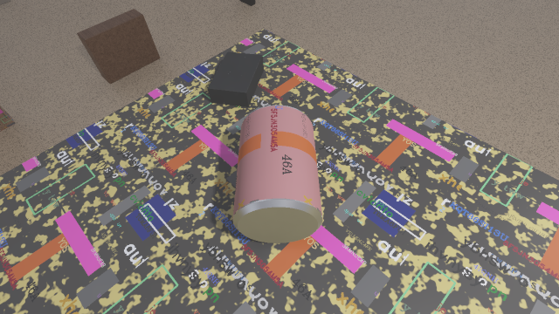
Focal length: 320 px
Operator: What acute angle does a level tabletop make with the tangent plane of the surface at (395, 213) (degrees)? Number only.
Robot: 0
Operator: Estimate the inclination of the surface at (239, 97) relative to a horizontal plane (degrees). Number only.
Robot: 90
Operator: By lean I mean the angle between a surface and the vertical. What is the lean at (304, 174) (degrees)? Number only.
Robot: 50
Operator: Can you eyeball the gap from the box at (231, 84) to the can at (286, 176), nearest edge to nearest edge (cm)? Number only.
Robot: 7.5
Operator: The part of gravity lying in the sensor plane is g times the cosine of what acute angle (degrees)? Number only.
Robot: 52
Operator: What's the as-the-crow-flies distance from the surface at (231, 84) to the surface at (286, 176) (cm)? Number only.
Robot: 19.4
